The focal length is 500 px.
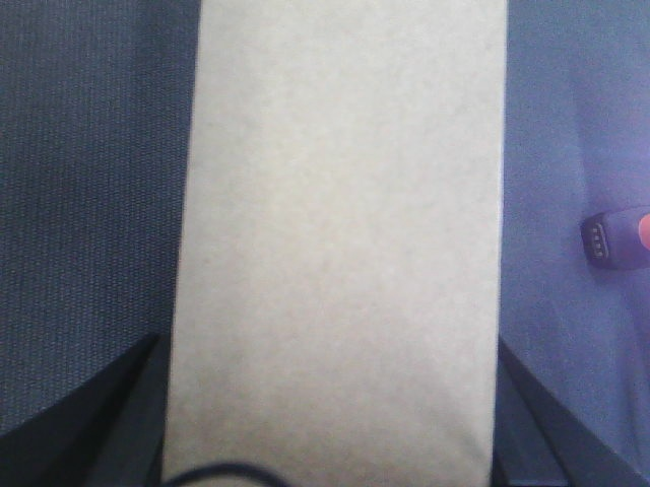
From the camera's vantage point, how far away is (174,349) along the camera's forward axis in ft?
0.25

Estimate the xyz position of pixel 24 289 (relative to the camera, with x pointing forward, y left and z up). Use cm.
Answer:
(18.6, 10.9, -2.4)

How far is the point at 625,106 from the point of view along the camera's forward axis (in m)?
0.36

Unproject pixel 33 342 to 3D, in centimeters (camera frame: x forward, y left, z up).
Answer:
(18.4, 10.4, -4.3)

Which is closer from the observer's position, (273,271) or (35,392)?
(273,271)

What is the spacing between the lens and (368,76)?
0.08 meters

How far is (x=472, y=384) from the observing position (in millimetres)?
74

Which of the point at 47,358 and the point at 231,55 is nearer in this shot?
the point at 231,55

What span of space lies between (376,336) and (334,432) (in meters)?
0.01

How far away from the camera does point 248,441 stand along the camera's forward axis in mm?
72

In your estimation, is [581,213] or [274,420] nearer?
[274,420]

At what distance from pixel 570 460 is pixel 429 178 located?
0.142 ft

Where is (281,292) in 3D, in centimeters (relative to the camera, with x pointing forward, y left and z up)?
(7.6, 0.5, -1.0)

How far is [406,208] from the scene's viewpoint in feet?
0.25

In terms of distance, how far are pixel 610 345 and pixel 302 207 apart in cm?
30.4

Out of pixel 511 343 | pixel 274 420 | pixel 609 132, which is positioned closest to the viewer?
pixel 274 420

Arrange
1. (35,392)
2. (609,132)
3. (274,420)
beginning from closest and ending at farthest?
(274,420)
(35,392)
(609,132)

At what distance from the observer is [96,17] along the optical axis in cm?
21.2

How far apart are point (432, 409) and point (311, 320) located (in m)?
0.02

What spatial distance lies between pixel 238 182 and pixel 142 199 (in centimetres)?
14.4

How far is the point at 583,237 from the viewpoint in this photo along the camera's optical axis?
0.31 meters

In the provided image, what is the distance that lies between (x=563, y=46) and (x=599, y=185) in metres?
0.10

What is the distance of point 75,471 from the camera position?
0.06m
